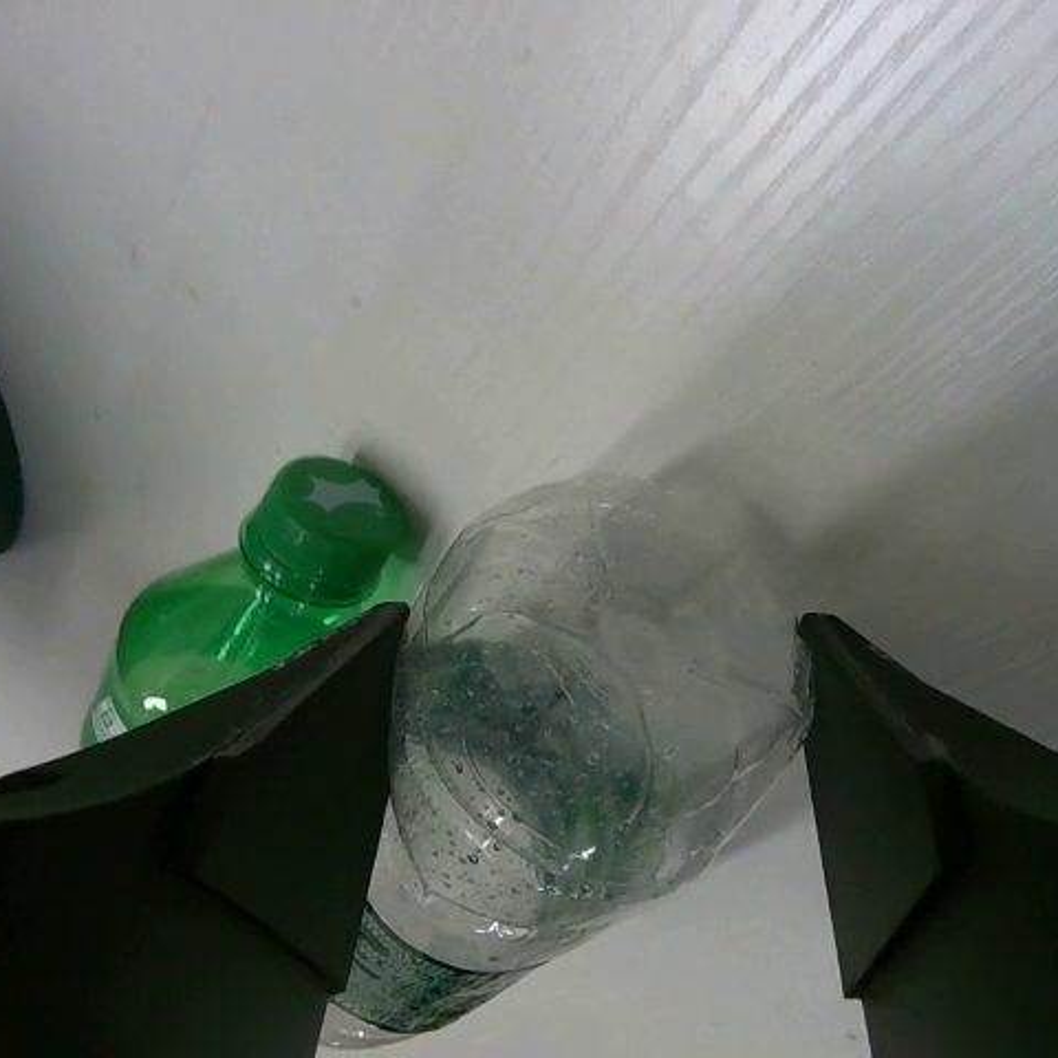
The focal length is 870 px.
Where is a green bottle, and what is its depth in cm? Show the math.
Location: (214, 622)
Edges: (112, 656), (398, 501)
Size in the image = √((398 − 112)² + (656 − 501)²) = 325 px
Real size ≈ 7.9 cm
Depth = focal length × real size ÷ size in the image = 870 × 7.9 ÷ 325 = 21.1 cm
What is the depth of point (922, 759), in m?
0.09
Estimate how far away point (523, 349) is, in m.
0.17
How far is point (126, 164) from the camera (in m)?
0.20
